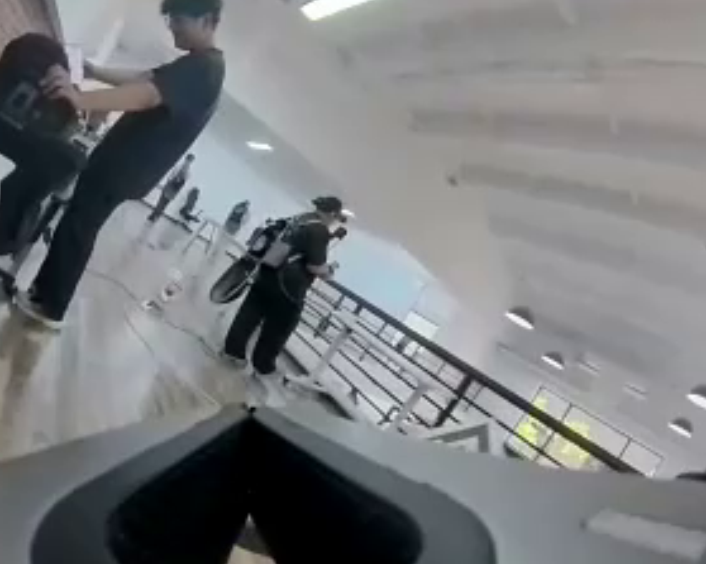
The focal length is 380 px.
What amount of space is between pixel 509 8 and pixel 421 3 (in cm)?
82.1

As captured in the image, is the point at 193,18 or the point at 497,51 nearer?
the point at 193,18

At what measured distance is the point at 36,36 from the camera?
0.724m

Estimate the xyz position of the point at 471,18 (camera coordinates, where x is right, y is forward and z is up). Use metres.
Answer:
(1.175, 2.970, 2.252)

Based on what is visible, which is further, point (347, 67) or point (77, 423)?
point (347, 67)

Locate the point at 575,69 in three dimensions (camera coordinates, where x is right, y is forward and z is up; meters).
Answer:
(2.009, 2.924, 1.713)

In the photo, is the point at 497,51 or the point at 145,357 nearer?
the point at 145,357

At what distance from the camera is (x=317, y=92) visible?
4256 mm

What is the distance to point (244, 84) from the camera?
389.7 centimetres

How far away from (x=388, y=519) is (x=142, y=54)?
470.6 centimetres

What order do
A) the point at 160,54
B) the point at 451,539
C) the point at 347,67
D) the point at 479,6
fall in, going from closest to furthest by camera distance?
the point at 451,539 → the point at 479,6 → the point at 160,54 → the point at 347,67

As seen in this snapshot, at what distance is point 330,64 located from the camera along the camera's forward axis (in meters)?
4.099

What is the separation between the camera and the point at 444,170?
5.310 meters

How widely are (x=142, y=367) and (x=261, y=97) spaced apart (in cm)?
346.0

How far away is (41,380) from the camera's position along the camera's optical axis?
3.789ft

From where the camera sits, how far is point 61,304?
1484mm

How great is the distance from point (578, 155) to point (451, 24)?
2016mm

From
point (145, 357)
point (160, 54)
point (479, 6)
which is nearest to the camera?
point (145, 357)

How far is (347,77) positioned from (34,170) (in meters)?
4.118

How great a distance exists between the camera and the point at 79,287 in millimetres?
2104

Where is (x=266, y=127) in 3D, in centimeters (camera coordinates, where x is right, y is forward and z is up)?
(-99.7, 432.9, 189.3)

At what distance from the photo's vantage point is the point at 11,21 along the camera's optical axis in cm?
119.2

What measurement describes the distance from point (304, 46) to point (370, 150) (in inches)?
61.78
